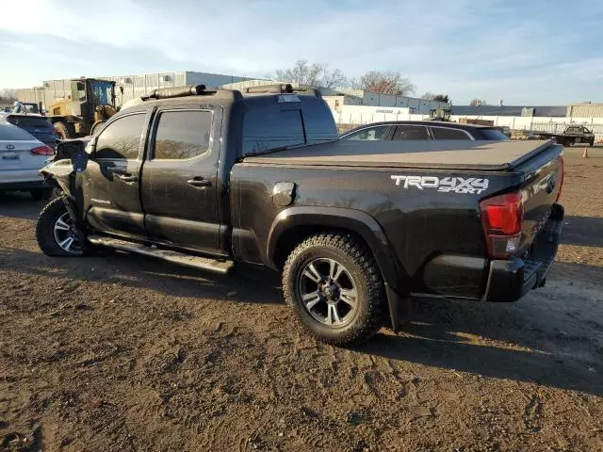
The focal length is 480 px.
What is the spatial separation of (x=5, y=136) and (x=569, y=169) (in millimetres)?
17840

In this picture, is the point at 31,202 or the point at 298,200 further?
the point at 31,202

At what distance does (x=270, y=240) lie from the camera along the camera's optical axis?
3.84 m

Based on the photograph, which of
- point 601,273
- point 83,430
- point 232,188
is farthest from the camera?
point 601,273

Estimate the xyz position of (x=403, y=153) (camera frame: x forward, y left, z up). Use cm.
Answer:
(397, -85, 60)

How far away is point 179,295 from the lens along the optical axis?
4.73 m

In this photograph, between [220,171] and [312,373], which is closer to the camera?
[312,373]

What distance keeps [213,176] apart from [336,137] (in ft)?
6.19

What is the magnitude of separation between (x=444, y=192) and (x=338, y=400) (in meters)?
1.47

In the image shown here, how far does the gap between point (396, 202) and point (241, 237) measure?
1.50 m

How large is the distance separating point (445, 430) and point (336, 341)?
1.11 metres

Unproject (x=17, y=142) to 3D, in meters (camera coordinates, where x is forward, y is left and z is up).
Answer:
(8.74, 5.19, 1.52)

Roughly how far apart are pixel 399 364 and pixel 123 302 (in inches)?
103

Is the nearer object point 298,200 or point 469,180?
point 469,180

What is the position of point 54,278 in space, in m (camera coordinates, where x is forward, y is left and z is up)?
(5.15, 2.66, -0.56)

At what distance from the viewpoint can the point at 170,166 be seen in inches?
176

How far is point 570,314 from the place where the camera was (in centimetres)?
436

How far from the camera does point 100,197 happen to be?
525cm

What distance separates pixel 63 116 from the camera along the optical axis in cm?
2303

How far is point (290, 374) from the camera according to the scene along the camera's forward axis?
3324 mm

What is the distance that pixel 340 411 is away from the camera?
291cm

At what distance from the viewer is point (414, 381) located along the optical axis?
3.26 metres

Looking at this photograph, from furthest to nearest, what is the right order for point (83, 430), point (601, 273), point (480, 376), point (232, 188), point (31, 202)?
point (31, 202), point (601, 273), point (232, 188), point (480, 376), point (83, 430)
